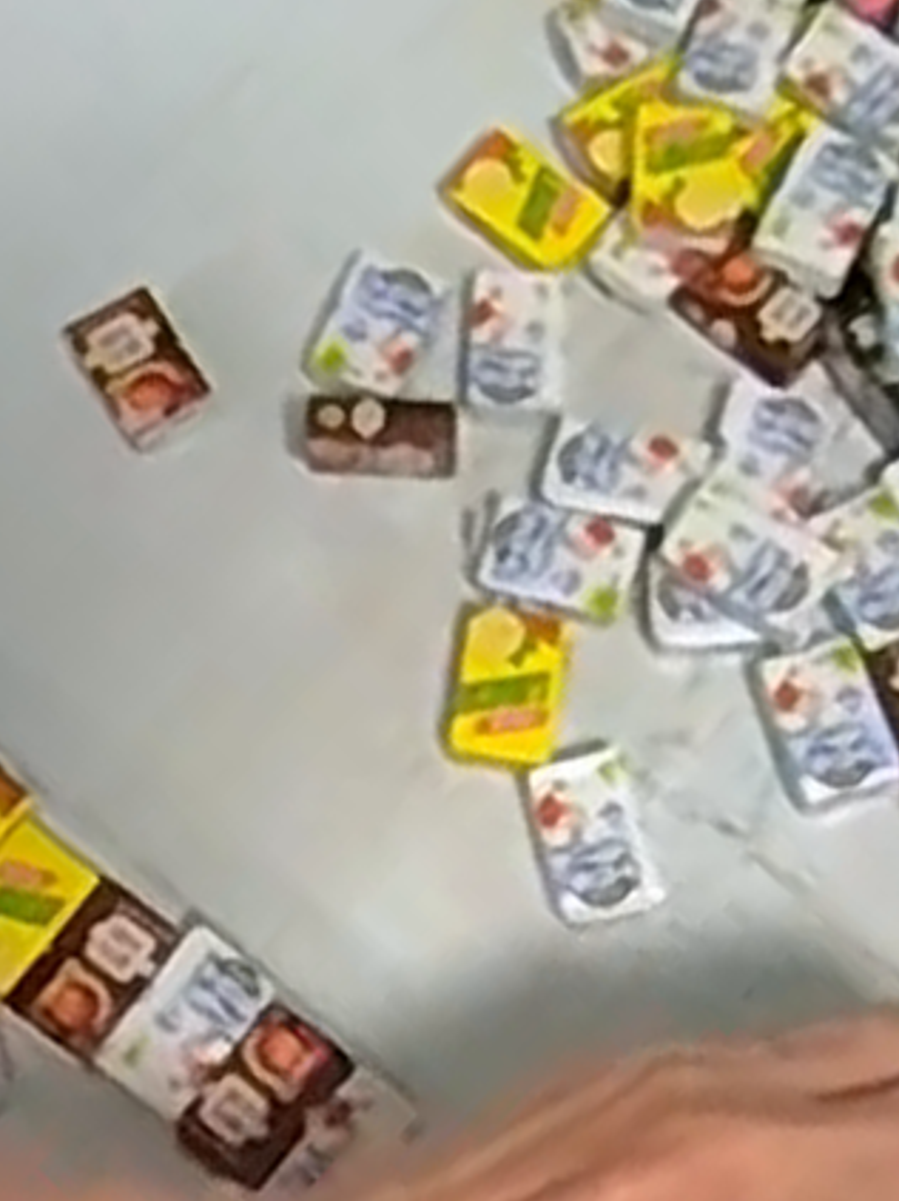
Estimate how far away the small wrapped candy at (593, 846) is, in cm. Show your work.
Opposite edges: (564, 752), (615, 921)
Real size ≈ 2.8 cm
Size in the image = √((615 − 564)² + (921 − 752)²) = 177 px
Focal length ≈ 2230 px
Depth = focal length × real size ÷ size in the image = 2230 × 2.8 ÷ 177 = 35.3 cm
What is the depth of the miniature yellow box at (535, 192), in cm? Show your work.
Opposite edges: (460, 156), (588, 253)
Real size ≈ 2.8 cm
Size in the image = √((588 − 460)² + (253 − 156)²) = 161 px
Depth = focal length × real size ÷ size in the image = 2230 × 2.8 ÷ 161 = 38.8 cm
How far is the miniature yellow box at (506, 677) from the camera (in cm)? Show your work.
Opposite edges: (518, 609), (494, 768)
Real size ≈ 2.6 cm
Size in the image = √((518 − 494)² + (768 − 609)²) = 161 px
Depth = focal length × real size ÷ size in the image = 2230 × 2.6 ÷ 161 = 36.0 cm
